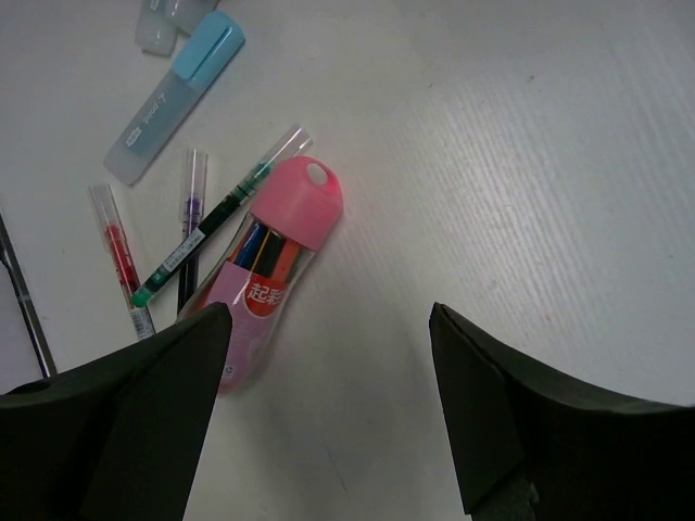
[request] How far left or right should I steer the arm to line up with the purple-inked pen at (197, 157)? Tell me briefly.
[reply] About 86 millimeters left, I think.
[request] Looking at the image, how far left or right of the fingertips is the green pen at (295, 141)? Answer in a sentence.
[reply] That's 25 millimeters left.
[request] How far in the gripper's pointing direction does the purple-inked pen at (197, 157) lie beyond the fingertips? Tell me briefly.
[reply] Still 131 millimeters.
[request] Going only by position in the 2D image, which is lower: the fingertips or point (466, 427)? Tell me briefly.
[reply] Point (466, 427) is lower in the 2D image.
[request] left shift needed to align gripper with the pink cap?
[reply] yep
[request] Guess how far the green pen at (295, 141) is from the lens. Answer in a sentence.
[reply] It's 247 millimeters away.
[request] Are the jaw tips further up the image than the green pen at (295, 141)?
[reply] Nope.
